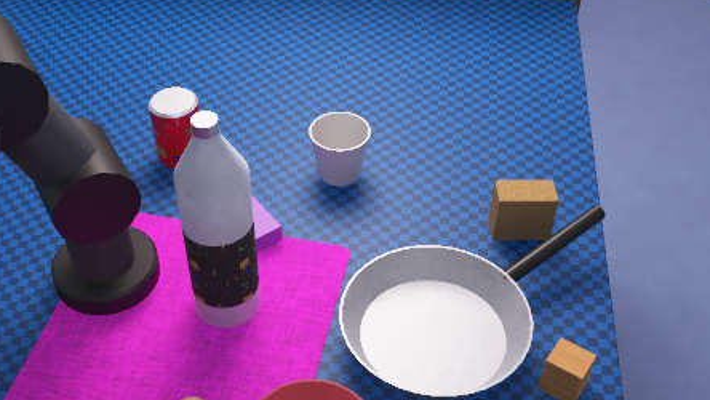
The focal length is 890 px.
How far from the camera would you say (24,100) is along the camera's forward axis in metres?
0.903

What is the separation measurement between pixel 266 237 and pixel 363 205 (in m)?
0.167

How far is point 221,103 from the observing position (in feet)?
4.899

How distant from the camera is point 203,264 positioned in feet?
3.498

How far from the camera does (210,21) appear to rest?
1.674 m

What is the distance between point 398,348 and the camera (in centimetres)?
112.8

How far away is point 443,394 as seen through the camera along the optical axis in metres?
1.031

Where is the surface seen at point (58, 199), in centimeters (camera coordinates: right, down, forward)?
(-34.3, -0.1, 100.6)

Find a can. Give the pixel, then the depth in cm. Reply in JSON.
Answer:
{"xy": [171, 122], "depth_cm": 130.0}

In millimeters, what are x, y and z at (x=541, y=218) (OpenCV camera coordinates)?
(257, 26, 1244)

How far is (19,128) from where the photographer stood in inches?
36.23

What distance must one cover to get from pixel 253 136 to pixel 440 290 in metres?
0.426

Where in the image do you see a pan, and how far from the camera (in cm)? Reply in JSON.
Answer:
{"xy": [445, 316], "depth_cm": 116.7}

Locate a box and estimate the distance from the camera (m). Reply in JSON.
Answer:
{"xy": [523, 210], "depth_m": 1.232}

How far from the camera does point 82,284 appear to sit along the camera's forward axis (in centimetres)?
115.0
